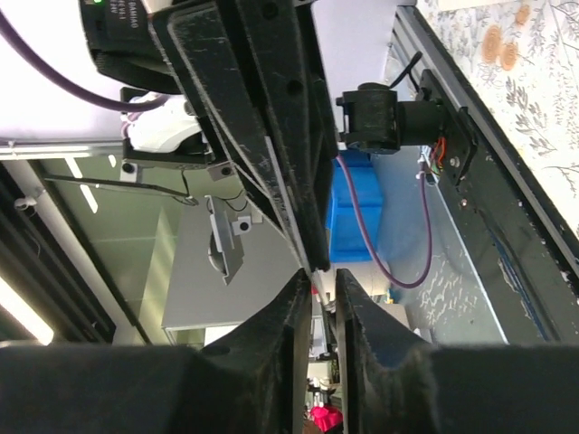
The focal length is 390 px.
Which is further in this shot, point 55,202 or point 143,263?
point 143,263

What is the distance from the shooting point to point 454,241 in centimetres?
52.7

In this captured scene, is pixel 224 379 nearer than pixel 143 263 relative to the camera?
Yes

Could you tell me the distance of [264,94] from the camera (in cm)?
17.5

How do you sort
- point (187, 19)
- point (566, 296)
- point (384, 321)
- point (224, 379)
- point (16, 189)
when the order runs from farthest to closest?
point (16, 189)
point (566, 296)
point (187, 19)
point (384, 321)
point (224, 379)

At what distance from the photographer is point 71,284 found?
3.455 meters

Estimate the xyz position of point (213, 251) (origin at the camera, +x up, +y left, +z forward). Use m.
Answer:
(-0.075, 0.159, 0.855)

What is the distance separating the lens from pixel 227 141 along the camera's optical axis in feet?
0.684

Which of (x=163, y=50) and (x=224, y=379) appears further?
(x=163, y=50)

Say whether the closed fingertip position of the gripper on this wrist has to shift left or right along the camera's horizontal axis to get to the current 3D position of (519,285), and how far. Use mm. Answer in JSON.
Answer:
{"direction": "right", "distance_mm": 224}

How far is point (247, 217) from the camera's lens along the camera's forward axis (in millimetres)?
1018

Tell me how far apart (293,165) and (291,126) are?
17 mm

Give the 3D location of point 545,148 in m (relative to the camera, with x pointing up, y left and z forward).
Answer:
(0.063, -0.236, 0.339)

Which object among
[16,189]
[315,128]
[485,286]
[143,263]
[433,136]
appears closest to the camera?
[315,128]

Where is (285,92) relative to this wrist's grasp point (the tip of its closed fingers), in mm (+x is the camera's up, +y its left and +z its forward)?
(74, 15, 24)

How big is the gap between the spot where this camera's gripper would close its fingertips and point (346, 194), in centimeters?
72.4

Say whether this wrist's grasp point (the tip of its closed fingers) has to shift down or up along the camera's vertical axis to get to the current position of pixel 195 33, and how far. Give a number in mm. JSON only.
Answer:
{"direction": "up", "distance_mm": 95}

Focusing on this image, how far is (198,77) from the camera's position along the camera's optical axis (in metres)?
0.172

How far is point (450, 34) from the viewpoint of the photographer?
20.26 inches

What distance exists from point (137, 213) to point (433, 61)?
3.560 metres

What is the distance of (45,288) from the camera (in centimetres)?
318.2

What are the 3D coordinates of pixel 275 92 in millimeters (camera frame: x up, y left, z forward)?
(54, 6, 173)

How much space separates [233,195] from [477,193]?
69.0cm

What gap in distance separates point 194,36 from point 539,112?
326mm

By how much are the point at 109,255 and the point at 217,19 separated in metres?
3.937

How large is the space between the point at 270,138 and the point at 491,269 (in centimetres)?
36.4

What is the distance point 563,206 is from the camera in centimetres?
31.9
